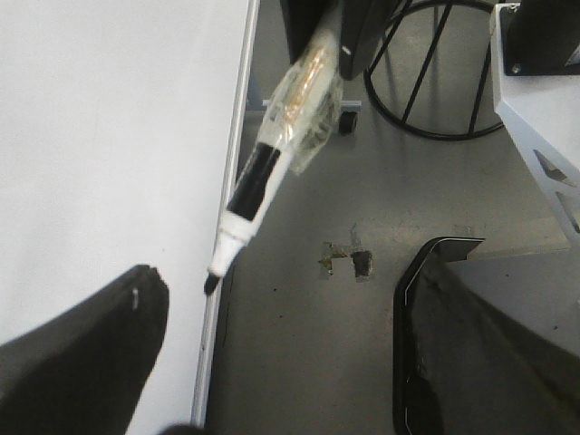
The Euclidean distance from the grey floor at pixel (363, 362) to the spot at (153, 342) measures 1.010 m.
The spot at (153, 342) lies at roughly 0.105 m from the camera.
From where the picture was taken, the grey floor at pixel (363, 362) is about 1.032 m away.
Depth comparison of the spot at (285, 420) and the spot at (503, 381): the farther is the spot at (285, 420).
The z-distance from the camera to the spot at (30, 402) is 0.064 m.
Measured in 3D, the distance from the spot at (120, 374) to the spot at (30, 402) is 0.027 m.
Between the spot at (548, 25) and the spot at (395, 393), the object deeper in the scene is the spot at (395, 393).
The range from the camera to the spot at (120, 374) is 0.090 m.
